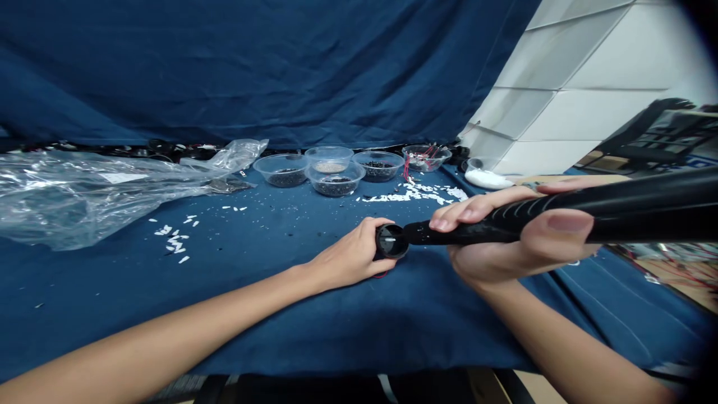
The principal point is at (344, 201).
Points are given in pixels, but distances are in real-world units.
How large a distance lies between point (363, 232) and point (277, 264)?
15.0cm

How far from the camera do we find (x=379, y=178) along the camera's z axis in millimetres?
465

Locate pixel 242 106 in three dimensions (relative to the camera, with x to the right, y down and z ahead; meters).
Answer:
(-0.276, -0.342, 0.477)

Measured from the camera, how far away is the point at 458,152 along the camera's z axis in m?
0.589

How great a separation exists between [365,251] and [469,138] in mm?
641

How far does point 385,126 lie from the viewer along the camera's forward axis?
1.747ft

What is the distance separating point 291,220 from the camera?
34.8cm

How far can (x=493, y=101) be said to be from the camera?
0.478m

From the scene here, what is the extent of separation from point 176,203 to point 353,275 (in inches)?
17.43

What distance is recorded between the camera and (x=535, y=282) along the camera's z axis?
24.8cm

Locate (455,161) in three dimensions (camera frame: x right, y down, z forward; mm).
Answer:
(353, -172, 566)

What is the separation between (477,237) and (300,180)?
16.12 inches

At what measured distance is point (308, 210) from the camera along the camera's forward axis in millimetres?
375

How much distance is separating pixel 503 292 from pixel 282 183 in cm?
45.0

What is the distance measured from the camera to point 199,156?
0.504 meters

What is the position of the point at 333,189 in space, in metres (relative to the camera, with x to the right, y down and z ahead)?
(-0.028, -0.040, 0.432)

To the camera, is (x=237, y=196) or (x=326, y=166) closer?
(x=237, y=196)

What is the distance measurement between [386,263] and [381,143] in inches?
19.68

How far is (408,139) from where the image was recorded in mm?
569
